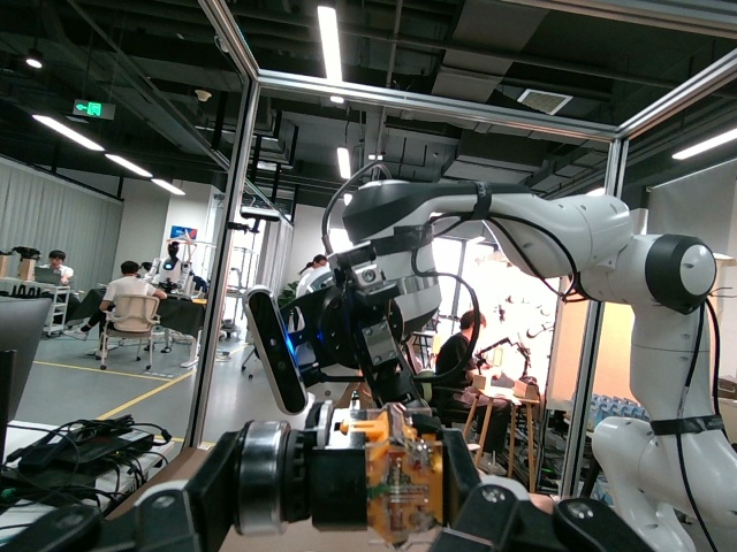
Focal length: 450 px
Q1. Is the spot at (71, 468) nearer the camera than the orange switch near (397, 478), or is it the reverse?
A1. orange switch near (397, 478)

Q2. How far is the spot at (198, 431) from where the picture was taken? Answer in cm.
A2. 135.9

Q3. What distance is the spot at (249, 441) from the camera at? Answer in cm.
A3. 14.0

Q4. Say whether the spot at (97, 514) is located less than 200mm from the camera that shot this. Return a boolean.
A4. true

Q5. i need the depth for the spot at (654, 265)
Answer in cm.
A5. 58.4

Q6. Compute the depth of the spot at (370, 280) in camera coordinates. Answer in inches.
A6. 14.1

